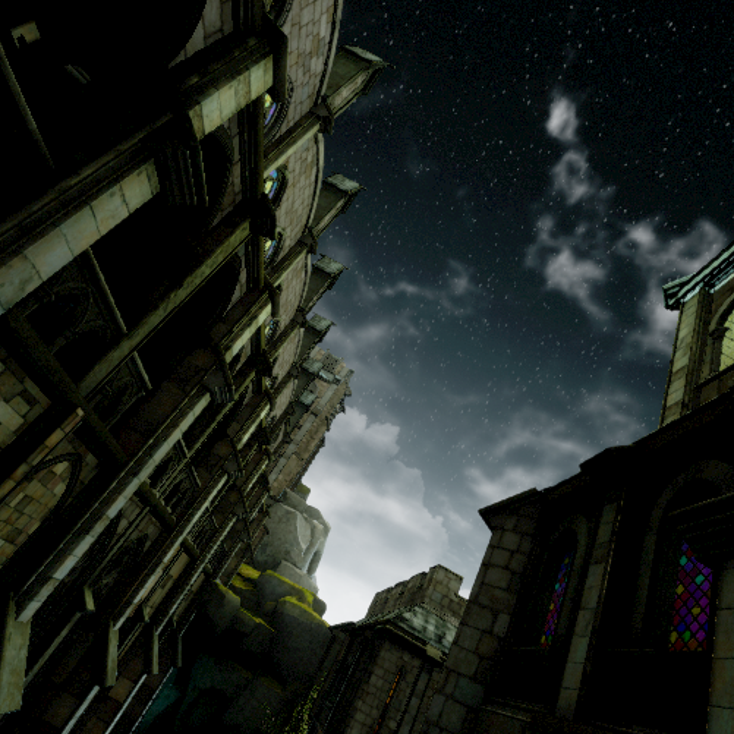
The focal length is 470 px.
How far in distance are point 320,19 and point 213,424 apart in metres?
12.5

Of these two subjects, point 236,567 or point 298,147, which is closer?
point 298,147

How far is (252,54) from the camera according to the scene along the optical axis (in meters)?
7.36

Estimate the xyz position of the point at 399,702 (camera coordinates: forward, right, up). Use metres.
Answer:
(16.77, 1.20, -12.64)

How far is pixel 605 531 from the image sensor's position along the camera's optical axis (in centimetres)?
580

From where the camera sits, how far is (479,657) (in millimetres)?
6787

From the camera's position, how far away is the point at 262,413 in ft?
57.5

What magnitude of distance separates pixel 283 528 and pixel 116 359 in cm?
3499

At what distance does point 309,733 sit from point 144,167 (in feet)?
78.4

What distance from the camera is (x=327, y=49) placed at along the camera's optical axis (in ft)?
52.7

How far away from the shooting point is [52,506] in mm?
8457

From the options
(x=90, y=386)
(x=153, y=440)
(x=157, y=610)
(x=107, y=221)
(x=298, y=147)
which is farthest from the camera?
(x=157, y=610)

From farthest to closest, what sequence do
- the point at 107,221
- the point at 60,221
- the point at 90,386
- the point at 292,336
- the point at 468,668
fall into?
the point at 292,336 → the point at 90,386 → the point at 468,668 → the point at 107,221 → the point at 60,221

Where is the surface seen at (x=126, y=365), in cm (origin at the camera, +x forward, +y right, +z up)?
(864, -435, -1)

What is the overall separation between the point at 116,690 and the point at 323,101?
2259 cm

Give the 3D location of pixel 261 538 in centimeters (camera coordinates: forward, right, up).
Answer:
(3732, -854, -1397)

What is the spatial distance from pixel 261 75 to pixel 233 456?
1178 centimetres

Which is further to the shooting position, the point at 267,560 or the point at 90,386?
the point at 267,560

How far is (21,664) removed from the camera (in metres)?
8.09

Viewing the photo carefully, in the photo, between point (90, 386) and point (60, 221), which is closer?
point (60, 221)

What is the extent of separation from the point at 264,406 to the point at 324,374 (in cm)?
3288

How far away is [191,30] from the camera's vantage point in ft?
21.8

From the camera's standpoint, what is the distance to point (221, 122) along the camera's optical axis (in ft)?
24.7
